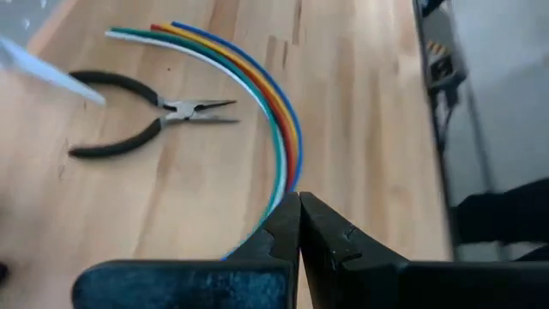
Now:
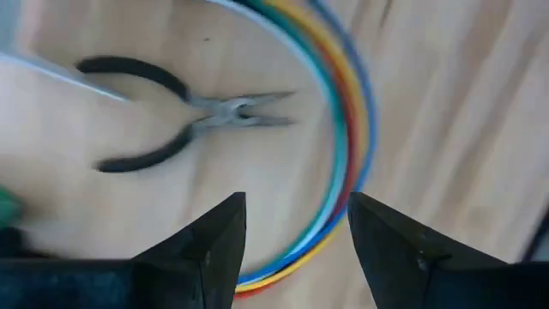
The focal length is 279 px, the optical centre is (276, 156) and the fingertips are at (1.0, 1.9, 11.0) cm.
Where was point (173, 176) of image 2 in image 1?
[143, 163]
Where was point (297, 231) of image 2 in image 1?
[259, 210]
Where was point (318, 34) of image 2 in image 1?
[246, 69]
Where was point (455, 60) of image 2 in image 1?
[336, 87]
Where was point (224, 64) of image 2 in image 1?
[182, 84]
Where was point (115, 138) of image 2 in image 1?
[91, 136]
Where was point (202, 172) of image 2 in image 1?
[167, 162]
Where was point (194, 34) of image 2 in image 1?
[160, 66]
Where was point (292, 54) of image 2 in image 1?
[230, 79]
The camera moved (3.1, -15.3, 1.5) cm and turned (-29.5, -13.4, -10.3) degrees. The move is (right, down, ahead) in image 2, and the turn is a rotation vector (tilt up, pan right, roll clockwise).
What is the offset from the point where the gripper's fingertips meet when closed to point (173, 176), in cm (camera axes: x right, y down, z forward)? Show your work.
Match in image 1: (143, 163)
Lens distortion: small
Corrected for the turn = (143, 163) rotated by (29.5, 13.4, 10.3) degrees = (218, -8)
Disparity in y = -8 − 176 = -184 px
Pixels from centre = -8 − 156 = -164 px
Depth = (focal length × move down − pixels from centre × move ahead) ÷ disparity = (279 × (-15.3) − (-164) × 1.5) ÷ (-184) = (-4268.7 − (-246)) ÷ (-184) = -4022.7 ÷ (-184) = 21.9 cm
Right of the camera = (x − centre x) × depth ÷ focal length = (173 − 276) × 21.9 ÷ 279 = -8.1 cm
Down from the camera = (y − centre y) × depth ÷ focal length = (176 − 156) × 21.9 ÷ 279 = 1.6 cm
From the fingertips = (right, down, depth) − fingertips = (-8.1, 1.6, 21.9) − (1.0, 1.9, 11.0) = (-9.1, -0.3, 10.9) cm
Would the fingertips close on that exact spot? no
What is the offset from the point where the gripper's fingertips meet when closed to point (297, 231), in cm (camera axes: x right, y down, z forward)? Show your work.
Match in image 1: (259, 210)
Lens distortion: small
Corrected for the turn = (259, 210) rotated by (29.5, 13.4, 10.3) degrees = (330, 64)
Disparity in y = 64 − 231 = -167 px
Pixels from centre = 64 − 156 = -92 px
Depth = (focal length × move down − pixels from centre × move ahead) ÷ disparity = (279 × (-15.3) − (-92) × 1.5) ÷ (-167) = (-4268.7 − (-138)) ÷ (-167) = -4130.7 ÷ (-167) = 24.7 cm
Right of the camera = (x − centre x) × depth ÷ focal length = (297 − 276) × 24.7 ÷ 279 = 1.9 cm
Down from the camera = (y − centre y) × depth ÷ focal length = (231 − 156) × 24.7 ÷ 279 = 6.6 cm
From the fingertips = (right, down, depth) − fingertips = (1.9, 6.6, 24.7) − (1.0, 1.9, 11.0) = (0.9, 4.7, 13.7) cm
Would the fingertips close on that exact spot? no
